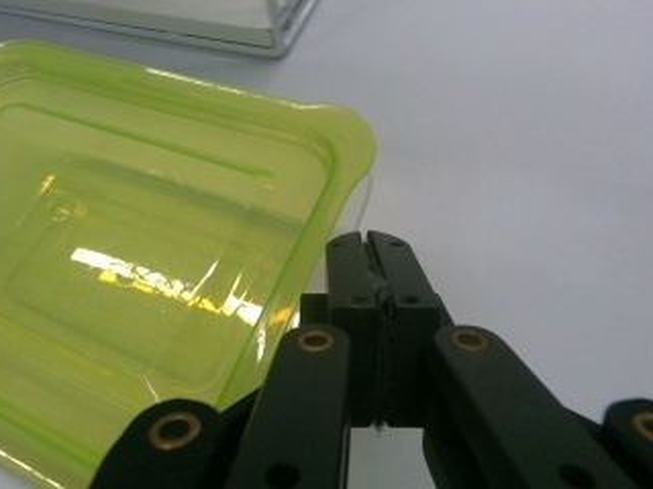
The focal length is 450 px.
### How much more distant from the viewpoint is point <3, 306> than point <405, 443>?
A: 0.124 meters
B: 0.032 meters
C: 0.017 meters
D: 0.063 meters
B

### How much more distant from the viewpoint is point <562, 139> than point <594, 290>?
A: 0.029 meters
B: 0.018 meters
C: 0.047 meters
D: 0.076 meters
A

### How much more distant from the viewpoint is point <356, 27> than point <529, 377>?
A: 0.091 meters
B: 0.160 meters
B

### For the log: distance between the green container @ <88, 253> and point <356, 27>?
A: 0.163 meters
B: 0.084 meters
A

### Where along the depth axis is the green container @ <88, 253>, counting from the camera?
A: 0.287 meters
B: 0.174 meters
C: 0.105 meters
B

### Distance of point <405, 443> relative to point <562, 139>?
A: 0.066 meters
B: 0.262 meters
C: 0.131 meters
C

